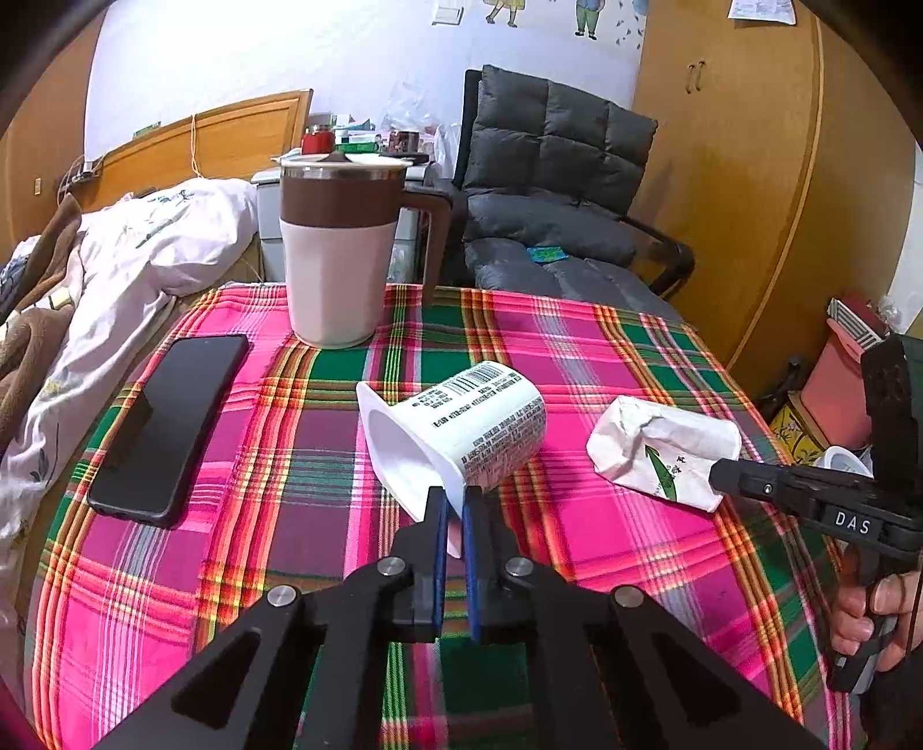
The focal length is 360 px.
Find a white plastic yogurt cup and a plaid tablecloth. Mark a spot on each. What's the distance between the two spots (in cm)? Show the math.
White plastic yogurt cup: at (461, 426), depth ≈ 12.3 cm
Plaid tablecloth: at (243, 519), depth ≈ 14.5 cm
Difference across the image ≈ 11.7 cm
Depth difference = 14.5 − 12.3 = 2.2 cm
Distance = √(difference across the image² + depth difference²) = √(11.7² + 2.2²) = 11.9 cm
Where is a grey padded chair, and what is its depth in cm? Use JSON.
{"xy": [554, 208], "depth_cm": 67.0}
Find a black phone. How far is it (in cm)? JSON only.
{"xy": [167, 422], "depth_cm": 16.9}
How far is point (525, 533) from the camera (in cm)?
16.6
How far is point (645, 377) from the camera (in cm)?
28.5
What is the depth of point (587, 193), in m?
0.67
